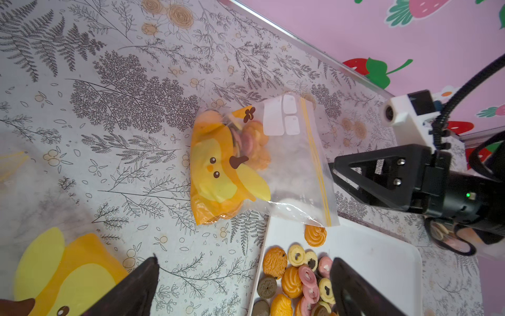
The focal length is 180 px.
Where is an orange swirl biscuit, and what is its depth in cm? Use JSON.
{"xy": [314, 233], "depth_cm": 29.0}
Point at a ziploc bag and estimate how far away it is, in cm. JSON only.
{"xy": [258, 165], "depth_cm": 21.7}
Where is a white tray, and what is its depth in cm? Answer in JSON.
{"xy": [383, 258], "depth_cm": 34.9}
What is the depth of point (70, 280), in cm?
16.0
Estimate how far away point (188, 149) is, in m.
0.254
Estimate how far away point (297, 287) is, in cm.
26.2
